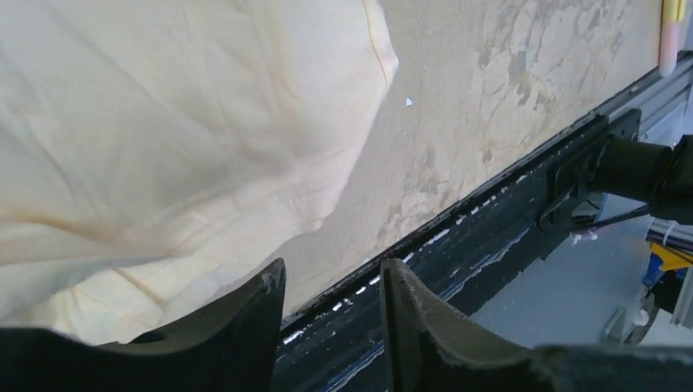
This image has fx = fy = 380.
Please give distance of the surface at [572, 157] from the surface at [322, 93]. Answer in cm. roughly 30.9 cm
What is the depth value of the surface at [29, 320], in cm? roughly 16.0 cm
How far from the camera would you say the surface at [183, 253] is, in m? roughly 0.191 m
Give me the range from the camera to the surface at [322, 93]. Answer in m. roughly 0.208 m
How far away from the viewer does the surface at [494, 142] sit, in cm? roughly 32.0 cm
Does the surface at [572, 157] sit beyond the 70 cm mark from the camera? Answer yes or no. no
